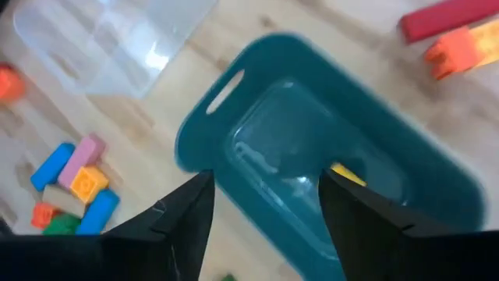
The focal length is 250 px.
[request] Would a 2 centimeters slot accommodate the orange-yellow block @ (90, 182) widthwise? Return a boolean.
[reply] false
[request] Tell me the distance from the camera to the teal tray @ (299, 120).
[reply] 26.4 centimeters
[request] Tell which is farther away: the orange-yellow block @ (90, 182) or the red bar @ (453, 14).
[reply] the orange-yellow block
